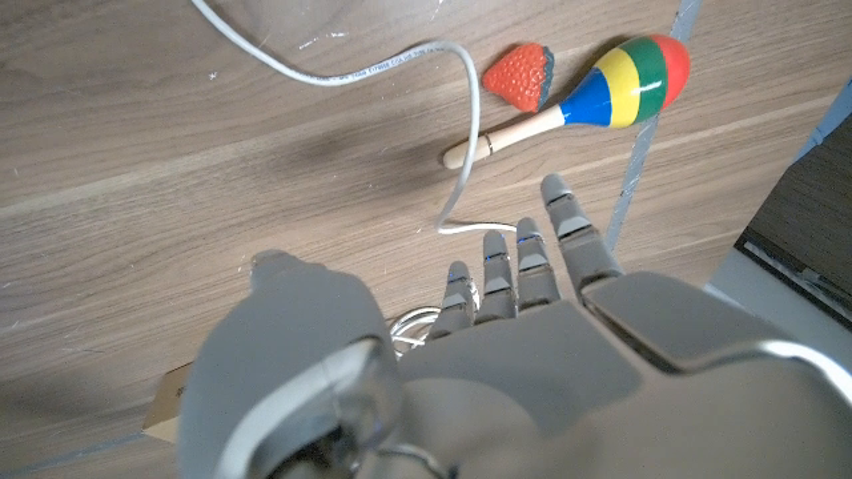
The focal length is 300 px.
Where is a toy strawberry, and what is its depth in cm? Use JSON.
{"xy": [518, 73], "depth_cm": 21.5}
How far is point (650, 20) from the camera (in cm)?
23.7
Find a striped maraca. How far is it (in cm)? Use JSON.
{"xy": [606, 91], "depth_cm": 22.2}
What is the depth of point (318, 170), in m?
0.265
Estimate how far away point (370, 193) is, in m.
0.288
